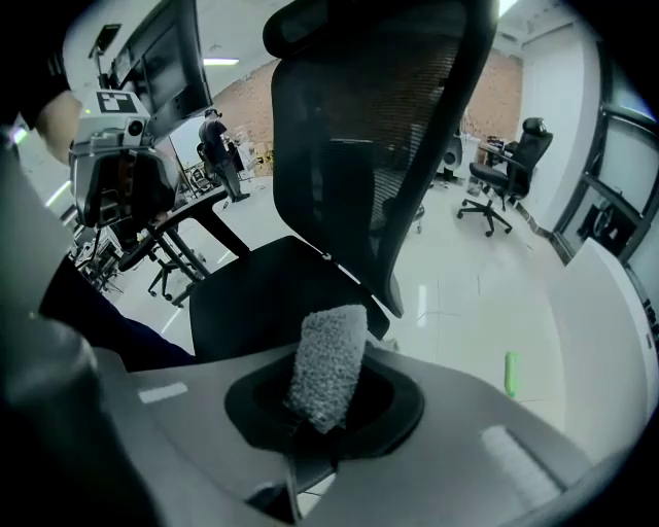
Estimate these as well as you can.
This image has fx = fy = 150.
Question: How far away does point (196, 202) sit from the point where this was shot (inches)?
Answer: Roughly 14.0 in

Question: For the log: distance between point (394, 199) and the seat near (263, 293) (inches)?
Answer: Roughly 15.7 in

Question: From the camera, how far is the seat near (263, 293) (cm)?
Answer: Roughly 41.6 cm

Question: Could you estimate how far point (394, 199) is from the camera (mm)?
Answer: Roughly 170 mm

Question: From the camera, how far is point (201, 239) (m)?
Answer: Roughly 1.686 m

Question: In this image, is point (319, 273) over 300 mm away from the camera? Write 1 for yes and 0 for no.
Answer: 1

